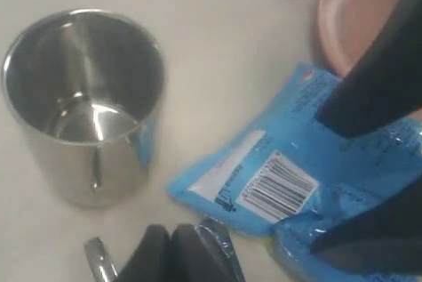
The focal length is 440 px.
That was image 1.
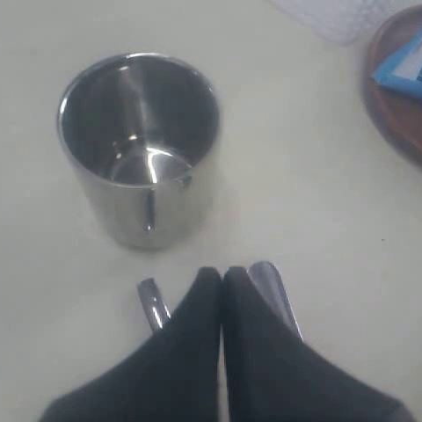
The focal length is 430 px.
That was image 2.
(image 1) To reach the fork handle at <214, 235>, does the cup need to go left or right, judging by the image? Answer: Right
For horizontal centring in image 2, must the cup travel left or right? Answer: Right
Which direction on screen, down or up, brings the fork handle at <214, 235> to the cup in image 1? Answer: Up
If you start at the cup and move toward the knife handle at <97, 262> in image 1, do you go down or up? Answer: Down
